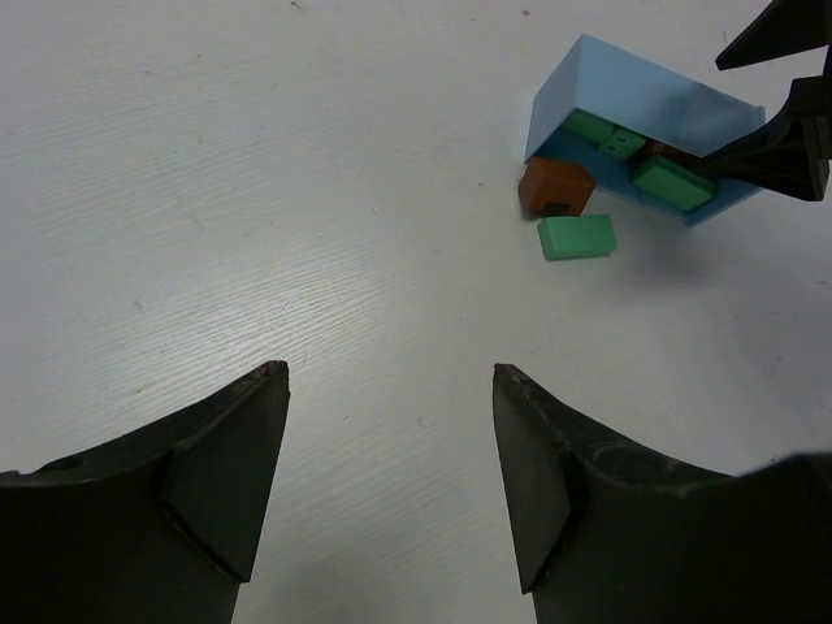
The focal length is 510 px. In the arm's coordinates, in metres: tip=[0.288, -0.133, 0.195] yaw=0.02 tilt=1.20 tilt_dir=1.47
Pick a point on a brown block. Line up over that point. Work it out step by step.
Brown block: at (555, 187)
Going straight down, the gripper lands at: (312, 425)
Error right in the picture ≈ 0.162 m
Error up in the picture ≈ 0.173 m
Picture right, in the arm's axes = (cos(yaw), sin(yaw)) = (cos(0.02), sin(0.02)) = (1.000, 0.020)
Picture up, in the arm's axes = (-sin(yaw), cos(yaw)) = (-0.020, 1.000)
Move = error right × picture right + error up × picture up = 0.162 × (1.000, 0.020) + 0.173 × (-0.020, 1.000) = (0.159, 0.176) m
Goal = tip + move = (0.288, -0.133) + (0.159, 0.176) = (0.447, 0.043) m
Length of the move = √(0.159² + 0.176²) = 0.237 m
Lined up to begin with (within 0.02 m)? 0.237 ≥ 0.02, so no
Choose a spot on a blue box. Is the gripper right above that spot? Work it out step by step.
Blue box: at (599, 78)
Going straight down, the gripper lands at: (312, 425)
Error right in the picture ≈ 0.179 m
Error up in the picture ≈ 0.240 m
Picture right, in the arm's axes = (cos(yaw), sin(yaw)) = (cos(0.02), sin(0.02)) = (1.000, 0.020)
Picture up, in the arm's axes = (-sin(yaw), cos(yaw)) = (-0.020, 1.000)
Move = error right × picture right + error up × picture up = 0.179 × (1.000, 0.020) + 0.240 × (-0.020, 1.000) = (0.174, 0.244) m
Goal = tip + move = (0.288, -0.133) + (0.174, 0.244) = (0.462, 0.111) m
Length of the move = √(0.174² + 0.244²) = 0.300 m
Lined up (within 0.02 m)? 0.300 ≥ 0.02, so no
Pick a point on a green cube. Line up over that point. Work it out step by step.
Green cube: at (567, 237)
Going straight down, the gripper lands at: (312, 425)
Error right in the picture ≈ 0.183 m
Error up in the picture ≈ 0.144 m
Picture right, in the arm's axes = (cos(yaw), sin(yaw)) = (cos(0.02), sin(0.02)) = (1.000, 0.020)
Picture up, in the arm's axes = (-sin(yaw), cos(yaw)) = (-0.020, 1.000)
Move = error right × picture right + error up × picture up = 0.183 × (1.000, 0.020) + 0.144 × (-0.020, 1.000) = (0.180, 0.148) m
Goal = tip + move = (0.288, -0.133) + (0.180, 0.148) = (0.468, 0.015) m
Length of the move = √(0.180² + 0.148²) = 0.233 m
Lined up to begin with (within 0.02 m)? 0.233 ≥ 0.02, so no
